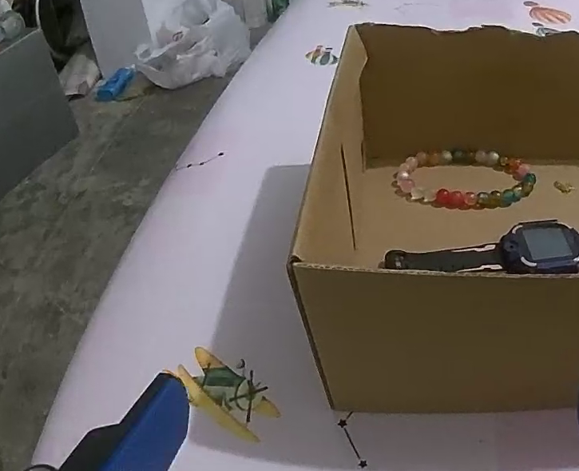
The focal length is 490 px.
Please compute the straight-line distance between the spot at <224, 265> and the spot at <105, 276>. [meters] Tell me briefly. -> The straight-line distance between the spot at <224, 265> and the spot at <105, 276> is 0.813m.
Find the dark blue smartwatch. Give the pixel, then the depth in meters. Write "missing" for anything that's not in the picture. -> <545, 248>, 0.265m
